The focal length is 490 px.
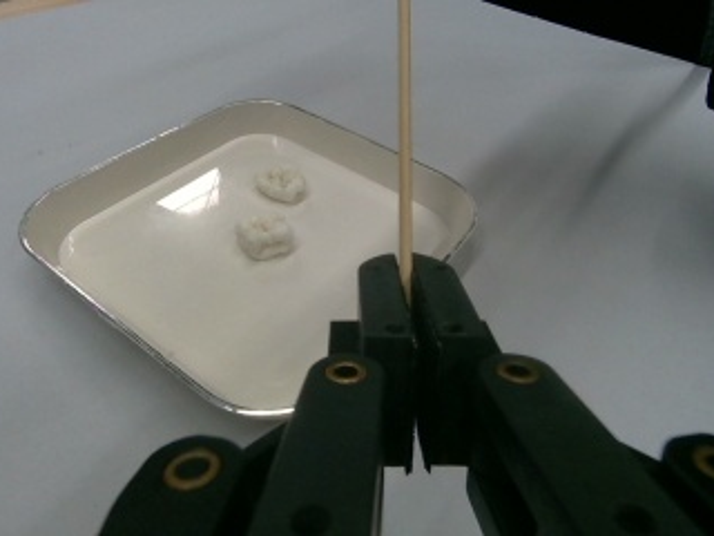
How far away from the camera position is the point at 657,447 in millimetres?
167

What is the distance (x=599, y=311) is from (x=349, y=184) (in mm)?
131

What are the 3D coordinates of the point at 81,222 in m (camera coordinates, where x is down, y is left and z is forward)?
(-0.020, 0.122, 0.211)

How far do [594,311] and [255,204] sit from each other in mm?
160

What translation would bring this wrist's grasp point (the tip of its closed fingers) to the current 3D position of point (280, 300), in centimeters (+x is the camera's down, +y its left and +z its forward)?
(0.5, 3.9, 8.0)

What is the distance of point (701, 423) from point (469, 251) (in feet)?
0.359

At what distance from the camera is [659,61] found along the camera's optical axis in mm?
408

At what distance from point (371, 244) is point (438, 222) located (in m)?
0.038

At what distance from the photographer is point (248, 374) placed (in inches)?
6.68

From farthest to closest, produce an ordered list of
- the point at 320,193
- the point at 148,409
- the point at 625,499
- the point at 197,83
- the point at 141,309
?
1. the point at 197,83
2. the point at 320,193
3. the point at 141,309
4. the point at 148,409
5. the point at 625,499

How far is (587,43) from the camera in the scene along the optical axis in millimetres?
425

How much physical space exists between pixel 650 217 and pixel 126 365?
0.260 m

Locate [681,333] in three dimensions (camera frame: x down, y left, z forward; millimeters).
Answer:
(28, -136, 204)

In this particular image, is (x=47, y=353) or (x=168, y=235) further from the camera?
(x=168, y=235)

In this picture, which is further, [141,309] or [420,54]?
[420,54]

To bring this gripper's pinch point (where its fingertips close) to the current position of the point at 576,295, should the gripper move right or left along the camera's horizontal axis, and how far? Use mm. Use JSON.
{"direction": "right", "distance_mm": 88}

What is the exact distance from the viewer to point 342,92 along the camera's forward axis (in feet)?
1.060

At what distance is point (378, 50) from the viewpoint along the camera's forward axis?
376mm

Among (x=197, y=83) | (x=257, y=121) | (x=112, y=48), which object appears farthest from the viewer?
(x=112, y=48)

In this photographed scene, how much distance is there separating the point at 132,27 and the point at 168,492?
0.404 meters

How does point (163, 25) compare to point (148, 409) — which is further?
point (163, 25)

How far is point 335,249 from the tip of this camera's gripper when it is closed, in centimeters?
10.5

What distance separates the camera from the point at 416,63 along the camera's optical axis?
1.198 feet

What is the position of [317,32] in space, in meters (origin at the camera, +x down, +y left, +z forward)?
(-0.191, 0.032, 0.391)

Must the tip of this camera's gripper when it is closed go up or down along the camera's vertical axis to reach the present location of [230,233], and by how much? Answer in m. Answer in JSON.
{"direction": "up", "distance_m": 0.023}

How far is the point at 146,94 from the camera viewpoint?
0.298 m

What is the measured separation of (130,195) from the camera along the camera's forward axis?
227 millimetres
